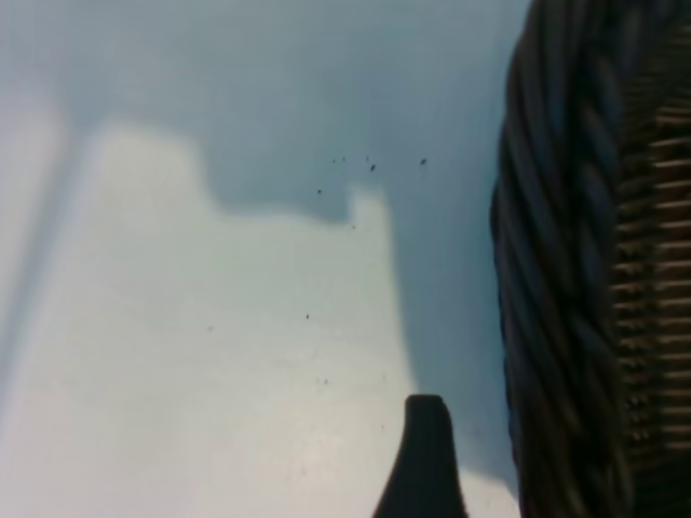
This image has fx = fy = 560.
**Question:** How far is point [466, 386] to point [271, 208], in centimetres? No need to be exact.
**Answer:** 9 cm

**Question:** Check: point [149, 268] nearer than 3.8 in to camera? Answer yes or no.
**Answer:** no

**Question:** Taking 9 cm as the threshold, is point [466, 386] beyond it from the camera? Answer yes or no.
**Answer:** yes

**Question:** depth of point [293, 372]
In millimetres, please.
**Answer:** 188 mm

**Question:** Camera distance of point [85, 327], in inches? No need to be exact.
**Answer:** 7 in

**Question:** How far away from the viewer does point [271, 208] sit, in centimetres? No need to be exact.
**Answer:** 18 cm

